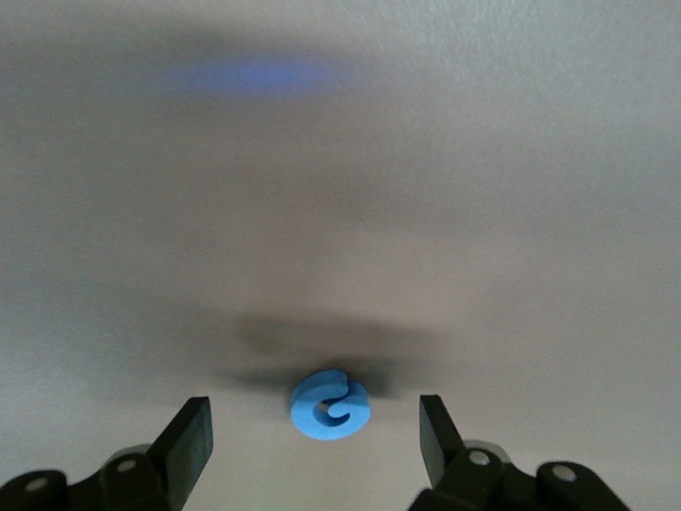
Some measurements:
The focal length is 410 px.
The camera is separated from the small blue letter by 167 millimeters.
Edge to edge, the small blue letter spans 32 millimeters.
